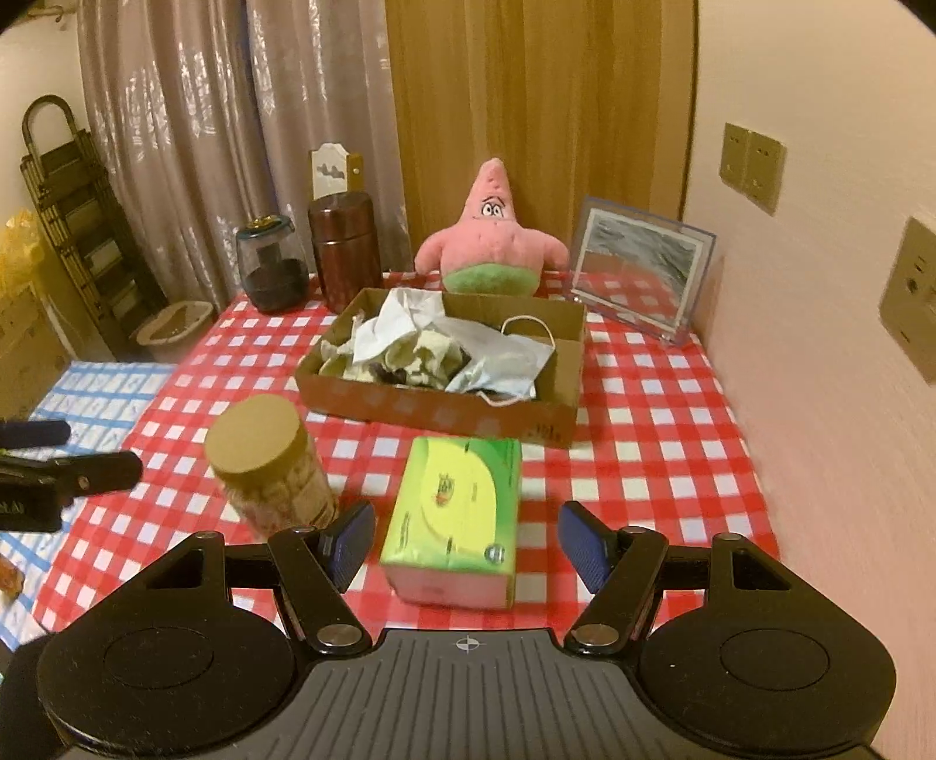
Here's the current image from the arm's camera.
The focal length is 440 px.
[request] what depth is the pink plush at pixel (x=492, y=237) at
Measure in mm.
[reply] 623 millimetres
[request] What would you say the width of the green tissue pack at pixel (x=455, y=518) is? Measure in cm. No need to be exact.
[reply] 10 centimetres
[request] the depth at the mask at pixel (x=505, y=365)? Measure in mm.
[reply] 477 millimetres
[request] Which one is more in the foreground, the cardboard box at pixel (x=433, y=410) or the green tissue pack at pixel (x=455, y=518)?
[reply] the green tissue pack
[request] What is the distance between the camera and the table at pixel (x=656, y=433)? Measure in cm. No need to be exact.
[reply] 48 centimetres
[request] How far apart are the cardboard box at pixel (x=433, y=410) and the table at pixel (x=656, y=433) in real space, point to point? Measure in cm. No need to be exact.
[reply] 26 centimetres
